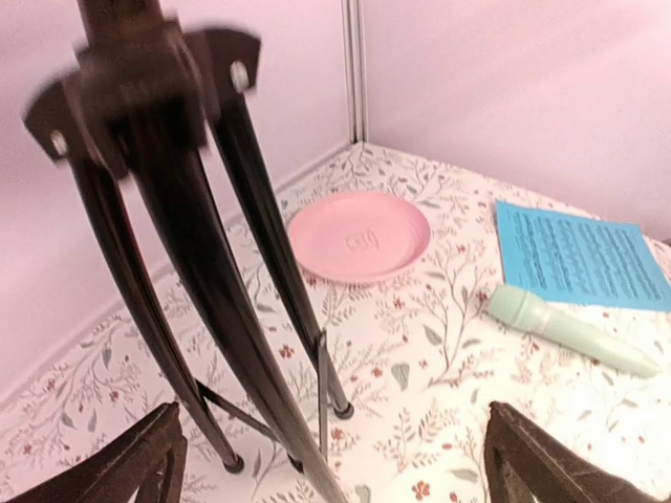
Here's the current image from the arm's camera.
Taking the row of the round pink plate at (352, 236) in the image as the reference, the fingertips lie below it.
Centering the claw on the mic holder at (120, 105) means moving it 4.0 cm left and 8.7 cm up.
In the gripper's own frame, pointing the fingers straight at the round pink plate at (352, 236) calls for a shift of 2.7 cm right and 11.9 cm down.
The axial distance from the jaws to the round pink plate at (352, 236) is 40.6 cm.
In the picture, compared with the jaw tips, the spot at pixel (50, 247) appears higher.
